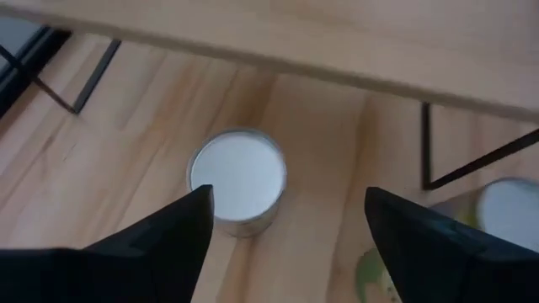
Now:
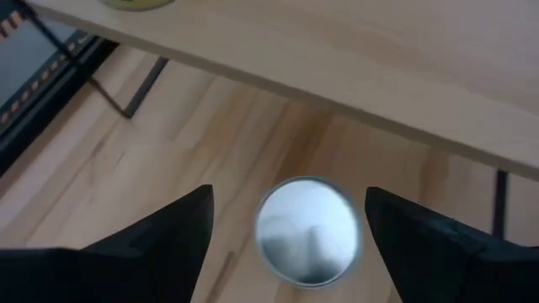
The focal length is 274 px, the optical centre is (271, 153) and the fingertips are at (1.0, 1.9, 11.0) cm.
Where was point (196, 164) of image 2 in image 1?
[147, 148]
